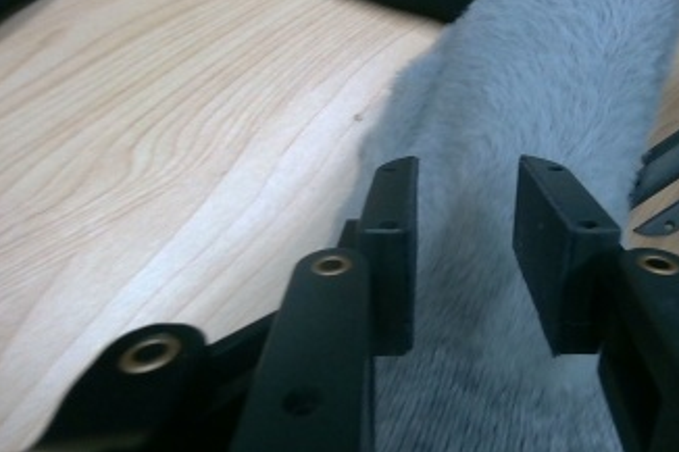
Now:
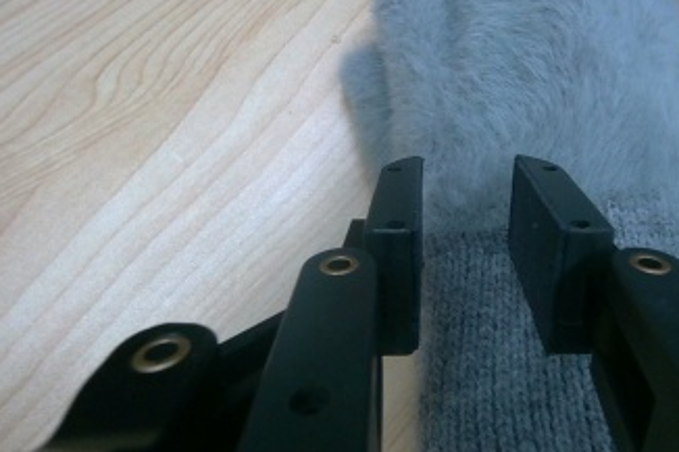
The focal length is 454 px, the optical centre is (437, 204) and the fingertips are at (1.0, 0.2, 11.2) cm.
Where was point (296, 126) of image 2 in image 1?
[320, 201]
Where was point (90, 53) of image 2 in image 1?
[127, 123]
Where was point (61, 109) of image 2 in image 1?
[98, 178]
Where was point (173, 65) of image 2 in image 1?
[205, 138]
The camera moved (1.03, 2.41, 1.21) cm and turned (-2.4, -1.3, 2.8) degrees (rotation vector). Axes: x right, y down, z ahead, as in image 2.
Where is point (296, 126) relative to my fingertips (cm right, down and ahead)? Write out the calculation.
In image 1: (320, 201)
Lens distortion: small
Without the rotation = (320, 201) rotated by (2.4, 1.3, -2.8) degrees = (330, 187)
Disparity in y = 187 - 126 = 61 px
Pixels from centre = 187 - 204 = -17 px
Depth = (focal length × move down - pixels from centre × move ahead) / disparity = (454 × 2.41 - (-17) × 1.21) / 61 = (1094.14 - (-20.57)) / 61 = 1114.71 / 61 = 18.3 cm
Right of the camera = (x - centre x) × depth / focal length = (296 - 437) × 18.3 / 454 = -5.7 cm
Down from the camera = (y - centre y) × depth / focal length = (126 - 204) × 18.3 / 454 = -3.1 cm
Offset = (right, down, depth) - fingertips = (-5.7, -3.1, 18.3) - (1.0, 0.2, 11.2) = (-6.7, -3.3, 7.1) cm
Would closing now pinch that exact spot? no
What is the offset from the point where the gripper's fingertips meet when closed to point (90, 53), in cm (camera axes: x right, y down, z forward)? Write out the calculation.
In image 1: (127, 123)
Lens distortion: small
Without the rotation = (127, 123) rotated by (2.4, 1.3, -2.8) degrees = (136, 120)
Disparity in y = 120 - 53 = 67 px
Pixels from centre = 120 - 204 = -84 px
Depth = (focal length × move down - pixels from centre × move ahead) / disparity = (454 × 2.41 - (-84) × 1.21) / 67 = (1094.14 - (-101.64)) / 67 = 1195.78 / 67 = 17.8 cm
Right of the camera ≈ -13.8 cm
Down from the camera ≈ -6.0 cm
Offset = (right, down, depth) - fingertips = (-13.8, -6.0, 17.8) - (1.0, 0.2, 11.2) = (-14.8, -6.2, 6.6) cm
Would closing now pinch that exact spot? no
